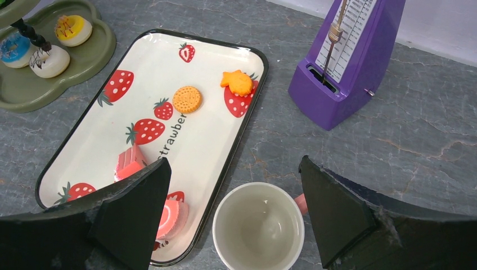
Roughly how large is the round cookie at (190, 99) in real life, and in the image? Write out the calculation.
Actual size ≈ 4.9 cm
Edges: (172, 99), (201, 99)
Size in pixels = 201 - 172 = 29 px
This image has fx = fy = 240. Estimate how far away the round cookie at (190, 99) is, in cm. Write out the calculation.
Depth = focal length * actual size / size in pixels = 240 * 4.9 / 29 = 40.6 cm
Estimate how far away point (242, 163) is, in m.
0.348
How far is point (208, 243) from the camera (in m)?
0.310
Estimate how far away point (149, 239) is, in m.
0.113
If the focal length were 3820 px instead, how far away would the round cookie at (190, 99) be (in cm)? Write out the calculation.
Depth = focal length * actual size / size in pixels = 3820 * 4.9 / 29 = 645.4 cm
